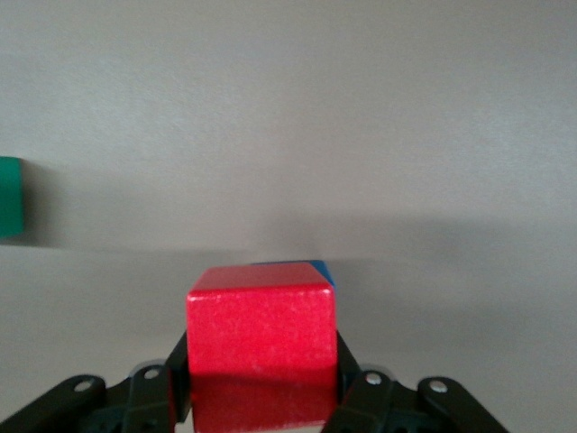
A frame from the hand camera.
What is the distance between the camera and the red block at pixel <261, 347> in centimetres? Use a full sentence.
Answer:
From the lens, the red block at pixel <261, 347> is about 11.9 cm away.
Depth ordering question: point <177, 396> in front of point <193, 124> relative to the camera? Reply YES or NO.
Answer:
YES
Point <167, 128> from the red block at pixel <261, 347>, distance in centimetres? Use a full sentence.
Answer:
The 3D distance between point <167, 128> and the red block at pixel <261, 347> comes to 15.5 cm.
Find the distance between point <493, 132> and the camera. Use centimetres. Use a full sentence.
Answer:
The estimated depth of point <493, 132> from the camera is 21.9 cm.
